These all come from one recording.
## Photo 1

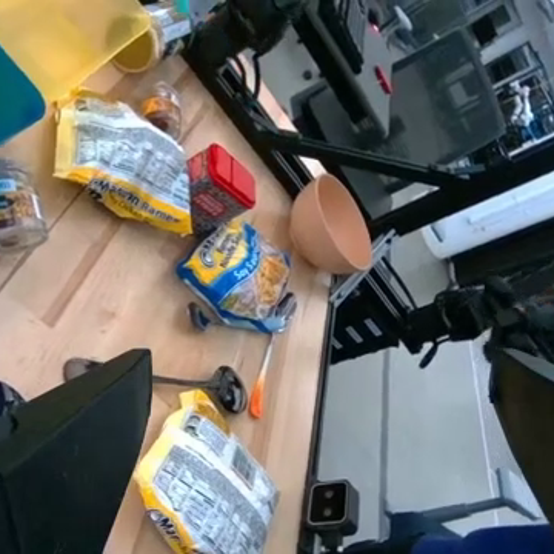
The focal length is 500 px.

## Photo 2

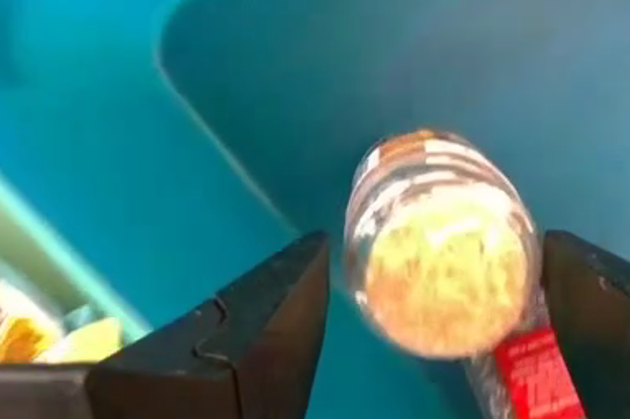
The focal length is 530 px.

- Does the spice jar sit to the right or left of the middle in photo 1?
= left
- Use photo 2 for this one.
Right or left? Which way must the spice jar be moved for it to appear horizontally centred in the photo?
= left
